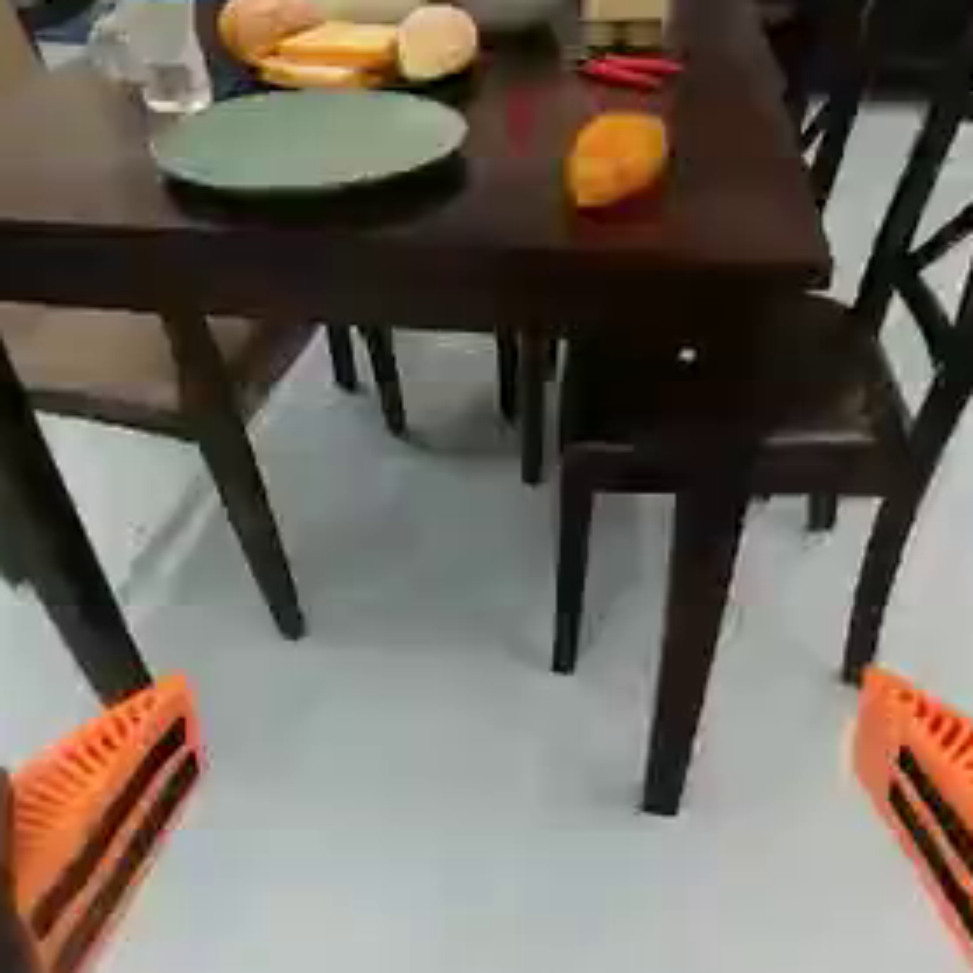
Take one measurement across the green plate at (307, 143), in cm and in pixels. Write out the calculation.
Actual span ≈ 23.9 cm
Edges: (152, 143), (460, 143)
Apparent span = 460 - 152 = 308 px
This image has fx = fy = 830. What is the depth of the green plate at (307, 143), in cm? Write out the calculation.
Distance = focal length * actual span / apparent span = 830 * 23.9 / 308 = 64.4 cm
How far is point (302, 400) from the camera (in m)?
1.687
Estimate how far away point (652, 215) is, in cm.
58.8
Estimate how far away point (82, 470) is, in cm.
150.4
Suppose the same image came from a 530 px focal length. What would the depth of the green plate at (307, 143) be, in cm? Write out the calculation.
Distance = focal length * actual span / apparent span = 530 * 23.9 / 308 = 41.1 cm
